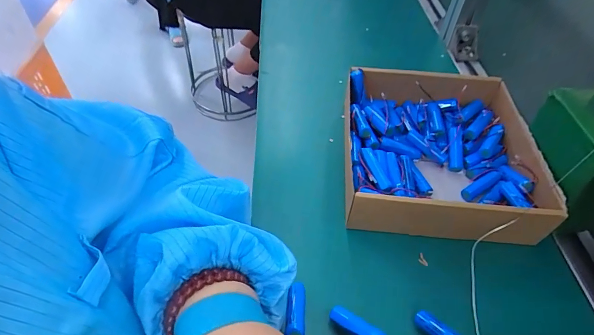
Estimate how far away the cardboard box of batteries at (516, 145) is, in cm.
40.4
